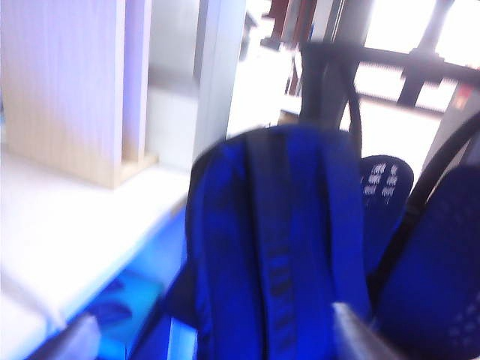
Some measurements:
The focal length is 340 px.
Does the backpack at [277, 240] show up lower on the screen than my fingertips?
no

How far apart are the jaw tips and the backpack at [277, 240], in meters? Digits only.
0.336

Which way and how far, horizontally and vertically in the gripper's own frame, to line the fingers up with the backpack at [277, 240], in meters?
right 0.046, down 0.192

